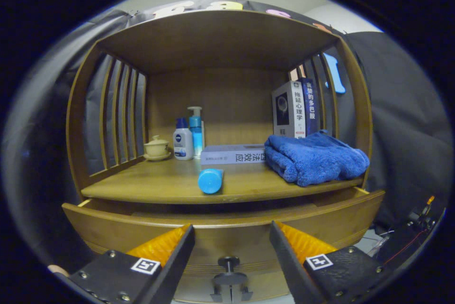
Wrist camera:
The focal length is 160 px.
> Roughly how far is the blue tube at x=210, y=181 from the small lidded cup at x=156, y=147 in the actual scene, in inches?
12.6 in.
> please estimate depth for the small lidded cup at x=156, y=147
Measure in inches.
16.9 in.
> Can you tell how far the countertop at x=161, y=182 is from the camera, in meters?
0.253 m.
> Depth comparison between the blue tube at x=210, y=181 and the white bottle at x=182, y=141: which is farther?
The white bottle.
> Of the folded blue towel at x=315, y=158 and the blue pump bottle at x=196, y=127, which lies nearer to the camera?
The folded blue towel.
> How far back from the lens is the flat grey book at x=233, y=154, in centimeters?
38.1 cm.
